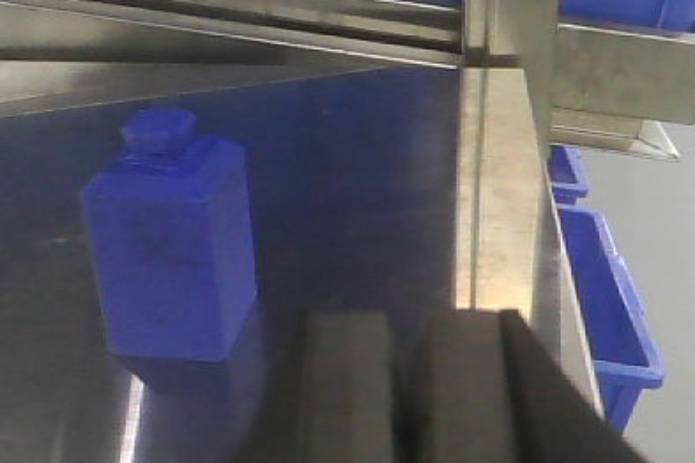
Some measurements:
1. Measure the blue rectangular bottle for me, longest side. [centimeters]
9.1
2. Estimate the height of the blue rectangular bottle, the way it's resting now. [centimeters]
8.6
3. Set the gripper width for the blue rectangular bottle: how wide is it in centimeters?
5.6
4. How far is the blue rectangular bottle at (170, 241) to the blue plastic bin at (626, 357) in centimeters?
75.6
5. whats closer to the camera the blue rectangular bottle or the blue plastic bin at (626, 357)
blue rectangular bottle
